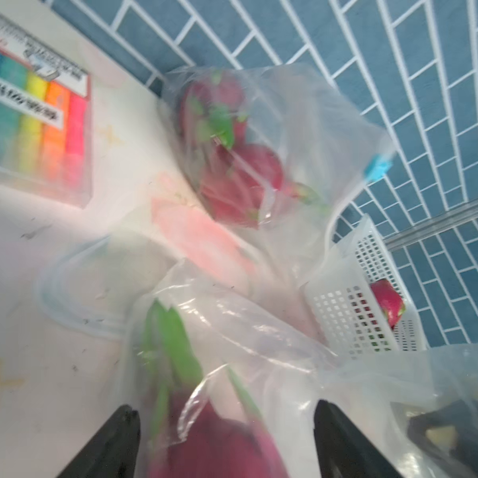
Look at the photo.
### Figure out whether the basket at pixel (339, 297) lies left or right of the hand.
Right

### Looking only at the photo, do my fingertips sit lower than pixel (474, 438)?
No

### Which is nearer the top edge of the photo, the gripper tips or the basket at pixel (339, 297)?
The basket at pixel (339, 297)

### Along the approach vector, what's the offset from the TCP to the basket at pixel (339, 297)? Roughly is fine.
0.28 metres

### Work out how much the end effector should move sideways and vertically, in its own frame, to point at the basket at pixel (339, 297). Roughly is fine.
Right 0.17 metres and down 0.15 metres

